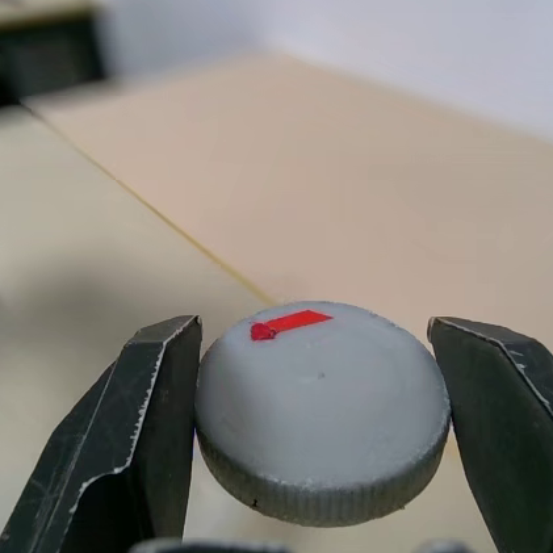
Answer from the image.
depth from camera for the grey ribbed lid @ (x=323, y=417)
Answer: Close to 8.2 cm.
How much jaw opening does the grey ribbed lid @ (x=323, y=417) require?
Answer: The grey ribbed lid @ (x=323, y=417): about 4.1 cm.
